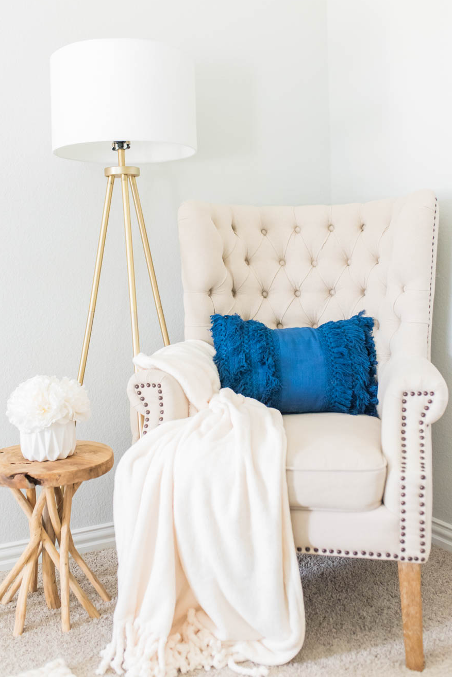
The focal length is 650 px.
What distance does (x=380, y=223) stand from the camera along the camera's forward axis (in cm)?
211

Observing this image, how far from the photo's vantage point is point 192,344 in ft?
6.39

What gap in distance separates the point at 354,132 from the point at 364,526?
62.5 inches

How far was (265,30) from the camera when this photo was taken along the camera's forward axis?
2.45 meters

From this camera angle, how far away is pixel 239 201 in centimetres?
246

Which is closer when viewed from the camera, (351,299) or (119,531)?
(119,531)

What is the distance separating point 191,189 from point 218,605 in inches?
57.1

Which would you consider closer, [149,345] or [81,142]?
[81,142]

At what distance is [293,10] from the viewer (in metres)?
2.50

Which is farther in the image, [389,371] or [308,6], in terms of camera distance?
[308,6]

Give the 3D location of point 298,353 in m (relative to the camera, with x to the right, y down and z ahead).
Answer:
(0.21, 0.04, 1.92)

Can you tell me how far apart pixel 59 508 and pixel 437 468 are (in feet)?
4.09

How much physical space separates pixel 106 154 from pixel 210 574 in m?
1.37

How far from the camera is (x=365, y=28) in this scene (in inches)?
93.2

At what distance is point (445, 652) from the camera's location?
5.08ft

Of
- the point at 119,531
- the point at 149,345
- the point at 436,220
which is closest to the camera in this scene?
the point at 119,531

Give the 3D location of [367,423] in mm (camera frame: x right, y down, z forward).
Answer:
(377, 228, 1740)

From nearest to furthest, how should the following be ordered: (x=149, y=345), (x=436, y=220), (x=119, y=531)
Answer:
(x=119, y=531) < (x=436, y=220) < (x=149, y=345)

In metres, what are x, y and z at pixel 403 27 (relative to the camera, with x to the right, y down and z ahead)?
(0.61, -1.07, 2.19)

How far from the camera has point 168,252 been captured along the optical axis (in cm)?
234

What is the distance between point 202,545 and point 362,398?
2.25ft

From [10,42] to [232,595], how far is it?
68.8 inches

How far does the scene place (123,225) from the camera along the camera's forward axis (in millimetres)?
2209
